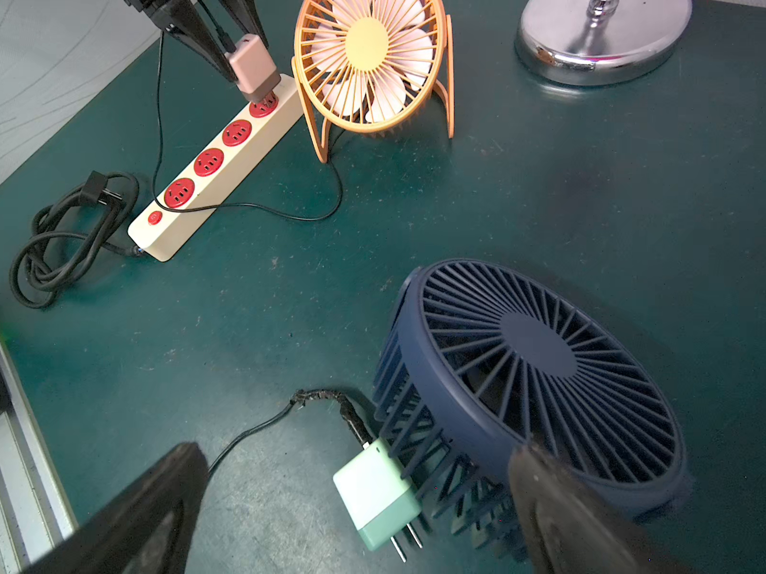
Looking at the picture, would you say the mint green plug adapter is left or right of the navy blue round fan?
left
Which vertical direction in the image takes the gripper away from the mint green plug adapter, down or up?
up
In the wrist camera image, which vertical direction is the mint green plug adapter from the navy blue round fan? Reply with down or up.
down
